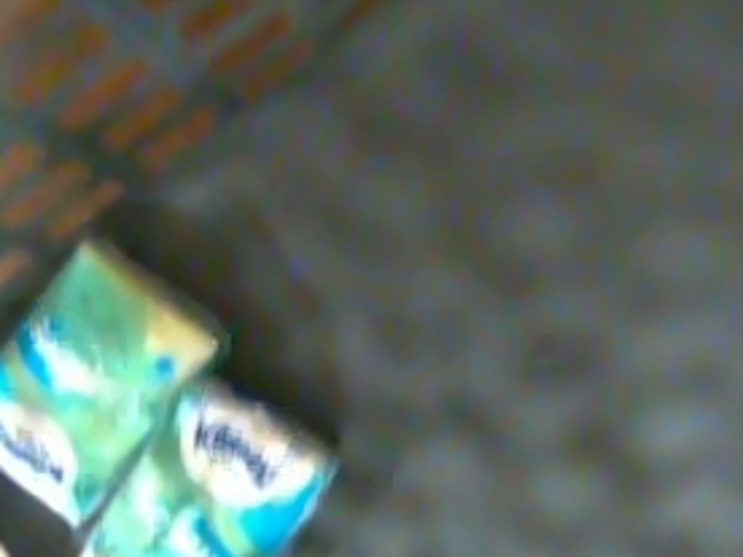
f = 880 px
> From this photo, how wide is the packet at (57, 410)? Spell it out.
Five centimetres.
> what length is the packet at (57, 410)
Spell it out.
Seven centimetres.
